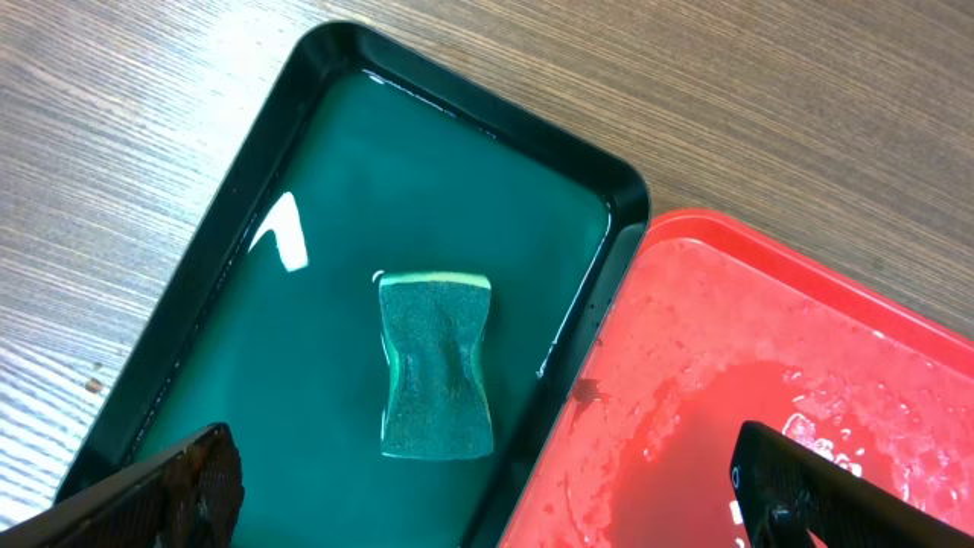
Prompt: Does the sponge have a width above 10 centimeters?
Response: No

Prompt: Which vertical direction in the frame gets the sponge over to the green tray @ (352, 169)?
Response: Up

